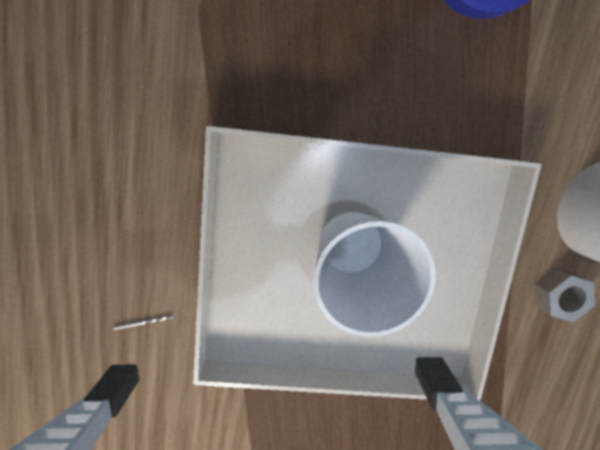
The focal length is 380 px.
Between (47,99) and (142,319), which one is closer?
(47,99)

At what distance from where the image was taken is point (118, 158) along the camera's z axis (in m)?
0.30

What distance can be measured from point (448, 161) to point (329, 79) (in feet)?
0.38

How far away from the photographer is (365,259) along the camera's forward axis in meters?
0.32

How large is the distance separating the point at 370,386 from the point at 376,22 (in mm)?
296

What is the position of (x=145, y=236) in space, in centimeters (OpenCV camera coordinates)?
(-12.8, 0.9, 31.3)

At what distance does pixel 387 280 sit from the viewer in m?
0.29

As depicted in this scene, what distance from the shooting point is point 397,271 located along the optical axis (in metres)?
0.28

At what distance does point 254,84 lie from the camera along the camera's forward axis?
0.29m

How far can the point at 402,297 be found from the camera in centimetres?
26.5

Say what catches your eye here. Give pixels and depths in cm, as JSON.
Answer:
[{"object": "nut", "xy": [573, 298], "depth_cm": 33.7}, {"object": "cup", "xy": [372, 274], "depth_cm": 30.9}, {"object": "tray", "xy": [278, 249], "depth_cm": 31.8}]

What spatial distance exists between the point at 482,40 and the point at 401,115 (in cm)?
8.1

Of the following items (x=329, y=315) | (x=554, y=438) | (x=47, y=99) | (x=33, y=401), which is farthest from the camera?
(x=554, y=438)

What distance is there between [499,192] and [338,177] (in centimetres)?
13.7

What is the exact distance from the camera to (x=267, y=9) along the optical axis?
276 millimetres

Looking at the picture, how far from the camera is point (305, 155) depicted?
0.30m

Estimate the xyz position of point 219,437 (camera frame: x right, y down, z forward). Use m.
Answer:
(-0.078, 0.206, 0.365)

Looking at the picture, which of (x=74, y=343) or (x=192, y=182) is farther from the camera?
(x=74, y=343)
